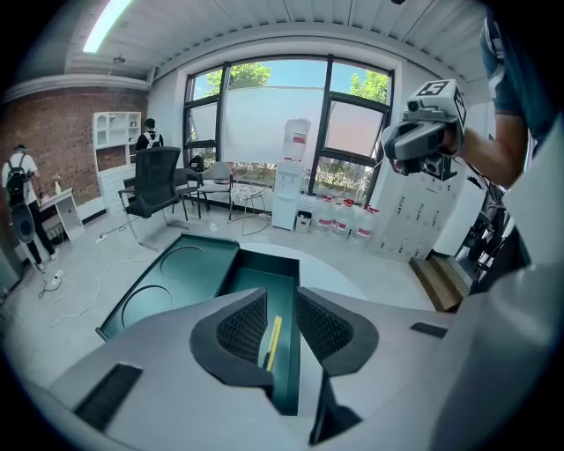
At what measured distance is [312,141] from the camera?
2.107 m

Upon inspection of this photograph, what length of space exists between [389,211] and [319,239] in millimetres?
1092

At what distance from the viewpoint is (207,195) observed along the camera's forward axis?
8.497 ft

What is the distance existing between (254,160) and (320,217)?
5.754ft

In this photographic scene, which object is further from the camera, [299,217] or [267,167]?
[267,167]

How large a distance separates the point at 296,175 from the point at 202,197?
2106 millimetres

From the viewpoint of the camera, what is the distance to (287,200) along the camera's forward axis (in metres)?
1.918

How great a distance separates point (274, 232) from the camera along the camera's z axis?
1983mm

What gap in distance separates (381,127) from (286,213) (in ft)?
7.547

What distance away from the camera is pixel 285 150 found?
1.682 metres

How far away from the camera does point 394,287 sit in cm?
127.4

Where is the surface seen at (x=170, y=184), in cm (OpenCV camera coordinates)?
(-133.4, -47.3, 122.9)

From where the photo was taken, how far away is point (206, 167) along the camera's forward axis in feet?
8.933

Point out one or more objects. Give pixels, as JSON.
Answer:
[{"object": "office chair", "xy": [155, 185]}, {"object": "box", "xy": [263, 283]}]

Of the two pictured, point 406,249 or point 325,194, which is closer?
point 406,249

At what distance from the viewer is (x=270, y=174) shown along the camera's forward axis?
2.678 metres

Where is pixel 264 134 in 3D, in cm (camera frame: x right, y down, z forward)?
(-39.0, -173.7, 223.4)

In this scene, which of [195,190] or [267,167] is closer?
[195,190]
